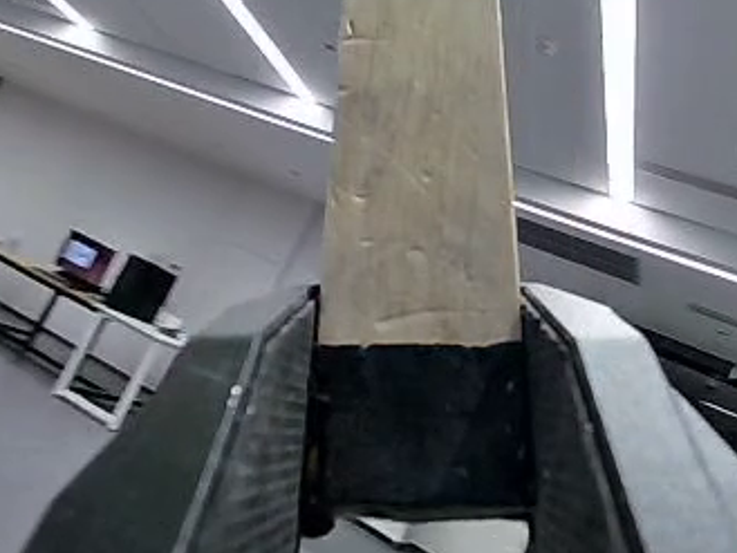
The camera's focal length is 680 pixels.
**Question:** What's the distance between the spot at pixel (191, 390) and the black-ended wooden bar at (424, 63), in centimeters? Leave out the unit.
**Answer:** 6.9

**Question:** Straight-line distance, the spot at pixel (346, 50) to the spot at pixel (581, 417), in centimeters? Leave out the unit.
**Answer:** 7.5

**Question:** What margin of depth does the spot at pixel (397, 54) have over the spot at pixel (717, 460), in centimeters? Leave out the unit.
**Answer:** 5.3

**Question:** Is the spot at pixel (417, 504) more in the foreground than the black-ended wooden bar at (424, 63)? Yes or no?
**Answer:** Yes.

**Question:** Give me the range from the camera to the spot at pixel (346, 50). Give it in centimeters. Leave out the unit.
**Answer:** 11.5

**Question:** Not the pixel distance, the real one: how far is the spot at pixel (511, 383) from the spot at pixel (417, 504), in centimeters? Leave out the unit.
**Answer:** 2.0

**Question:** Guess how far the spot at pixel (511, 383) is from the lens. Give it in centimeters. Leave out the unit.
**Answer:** 9.1

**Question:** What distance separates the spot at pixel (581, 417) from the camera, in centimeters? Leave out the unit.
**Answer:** 6.7

